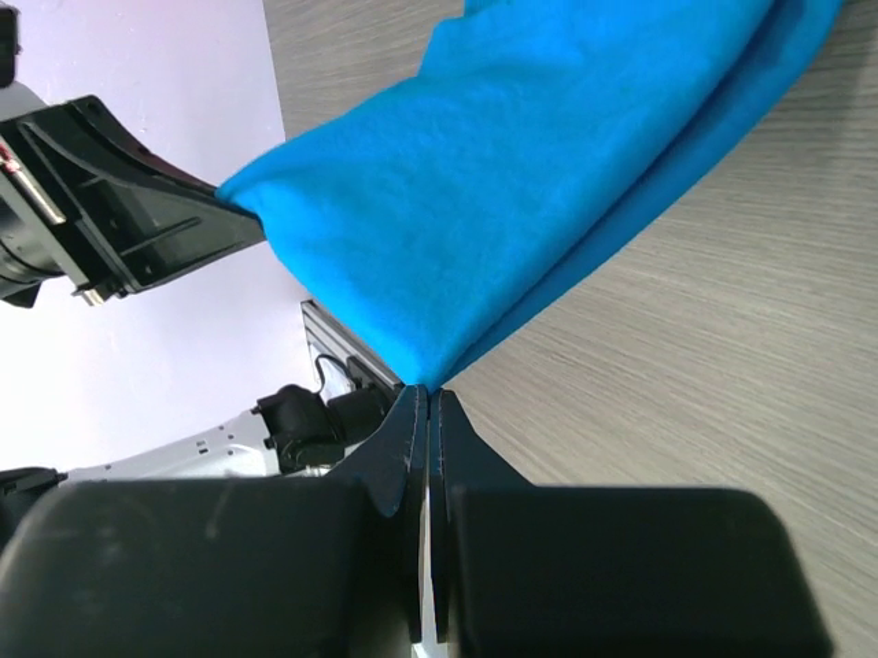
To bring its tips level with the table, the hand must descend 16.2 cm.
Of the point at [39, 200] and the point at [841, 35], the point at [841, 35] is lower.
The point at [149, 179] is 20.5 cm above the table.
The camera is 22.3 cm above the table.
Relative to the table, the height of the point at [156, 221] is 20.7 cm.
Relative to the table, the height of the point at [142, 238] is 21.6 cm.
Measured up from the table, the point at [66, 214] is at 24.7 cm.
